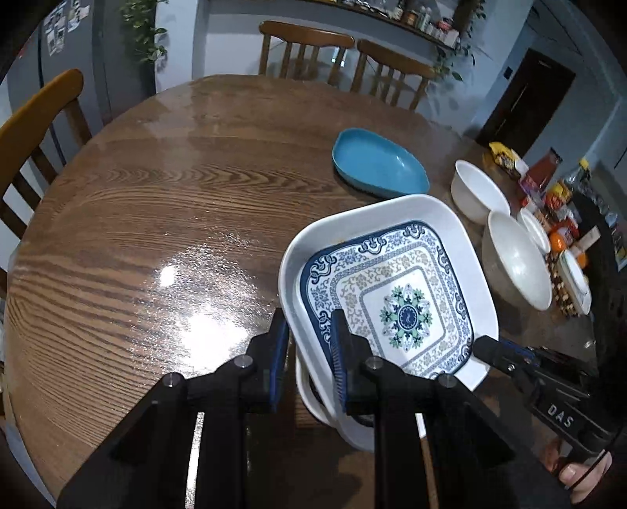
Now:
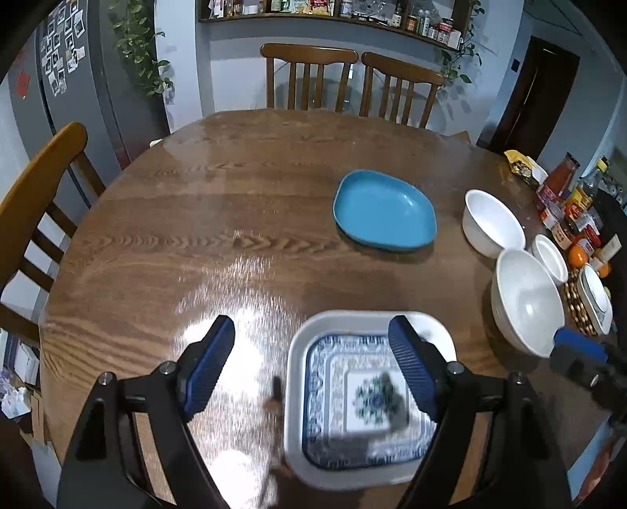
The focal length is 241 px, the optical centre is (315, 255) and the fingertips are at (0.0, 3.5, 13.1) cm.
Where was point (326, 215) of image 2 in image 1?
[322, 164]
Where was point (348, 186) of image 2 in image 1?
[346, 138]
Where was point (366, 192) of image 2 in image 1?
[363, 146]
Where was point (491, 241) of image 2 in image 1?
[480, 204]
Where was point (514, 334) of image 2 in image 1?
[510, 284]
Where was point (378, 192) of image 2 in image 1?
[374, 148]
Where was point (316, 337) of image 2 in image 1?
[306, 264]
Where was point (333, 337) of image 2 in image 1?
[326, 257]
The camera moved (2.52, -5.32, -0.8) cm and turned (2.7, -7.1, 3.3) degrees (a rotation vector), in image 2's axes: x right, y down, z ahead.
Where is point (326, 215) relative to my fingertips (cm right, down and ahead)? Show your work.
Match in image 1: (322, 164)
Lens distortion: too large to triangulate
Depth by eye: about 29.5 cm
Right of the camera = (x - centre x) * depth / focal length = (326 - 315) * 29.5 / 241 = 1.3 cm
Down from the camera = (y - centre y) * depth / focal length = (215 - 255) * 29.5 / 241 = -4.9 cm
Offset = (right, down, depth) - fingertips = (1.3, -4.9, 29.5) - (0.0, 3.5, 13.1) = (1.3, -8.4, 16.4) cm
Between the fingers? no
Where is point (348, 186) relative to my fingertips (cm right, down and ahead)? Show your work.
Match in image 1: (346, 138)
Lens distortion: too large to triangulate
Depth by eye: about 30.8 cm
Right of the camera: about 4.4 cm
Down from the camera: about -9.2 cm
Offset = (right, down, depth) - fingertips = (4.4, -9.2, 30.8) - (0.0, 3.5, 13.1) = (4.4, -12.7, 17.7) cm
Between the fingers? no
